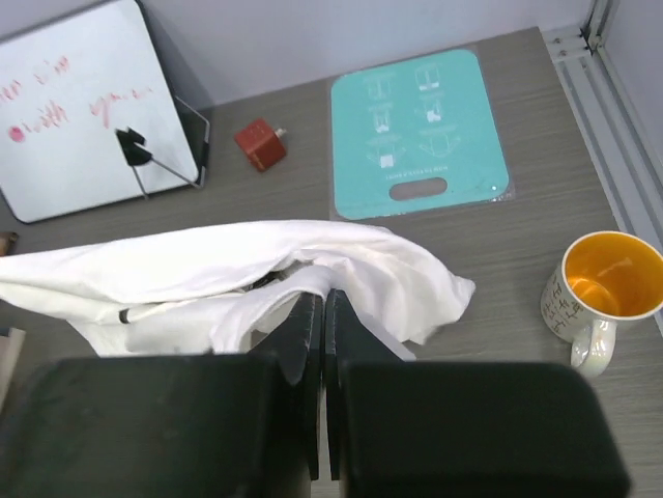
- depth at the spot at 315,133: 69.0 centimeters.
- spatial distance the spot at 75,115 to the spot at 252,86: 30.6 centimeters.
- camera-to-spot at 433,90 distance: 66.2 centimeters.
- camera depth of the spot at 75,115: 68.0 centimeters.
- the spot at 632,467 z-depth: 39.8 centimeters.
